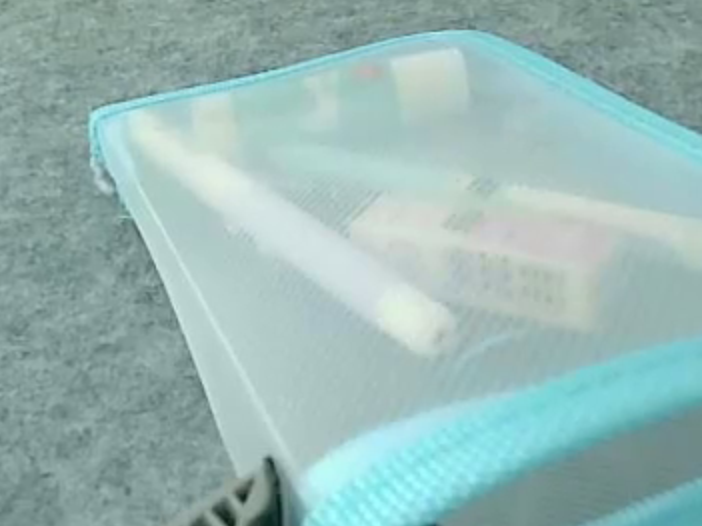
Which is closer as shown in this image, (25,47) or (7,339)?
(7,339)

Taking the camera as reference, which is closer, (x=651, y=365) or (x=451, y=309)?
(x=651, y=365)

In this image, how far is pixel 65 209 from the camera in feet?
0.849

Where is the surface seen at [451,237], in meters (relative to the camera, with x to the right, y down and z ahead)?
(0.023, -0.006, 0.208)

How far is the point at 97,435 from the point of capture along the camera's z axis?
8.30 inches

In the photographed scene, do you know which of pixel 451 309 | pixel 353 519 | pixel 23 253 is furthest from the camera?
pixel 23 253

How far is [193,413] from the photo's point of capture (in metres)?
0.212

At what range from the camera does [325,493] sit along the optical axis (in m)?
0.110

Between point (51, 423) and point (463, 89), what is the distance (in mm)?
141

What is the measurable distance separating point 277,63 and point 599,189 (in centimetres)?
12.4

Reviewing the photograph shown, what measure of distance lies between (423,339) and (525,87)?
0.105m

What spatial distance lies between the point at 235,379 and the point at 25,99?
168mm

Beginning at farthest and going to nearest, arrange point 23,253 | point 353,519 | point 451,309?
point 23,253 > point 451,309 > point 353,519

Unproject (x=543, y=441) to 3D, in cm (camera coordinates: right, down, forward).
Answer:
(2.3, 2.2, 10.8)

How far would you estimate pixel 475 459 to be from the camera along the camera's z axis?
0.106 m

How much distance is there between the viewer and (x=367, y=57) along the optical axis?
0.966ft

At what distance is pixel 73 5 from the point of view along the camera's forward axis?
327 millimetres

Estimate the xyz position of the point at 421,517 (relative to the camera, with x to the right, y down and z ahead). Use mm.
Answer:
(8, 30, 104)

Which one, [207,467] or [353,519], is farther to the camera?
[207,467]

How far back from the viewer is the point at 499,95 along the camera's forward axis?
0.253m

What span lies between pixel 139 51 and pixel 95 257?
9.2cm

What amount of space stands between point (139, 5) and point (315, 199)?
0.470ft

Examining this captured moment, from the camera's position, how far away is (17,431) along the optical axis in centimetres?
21.3
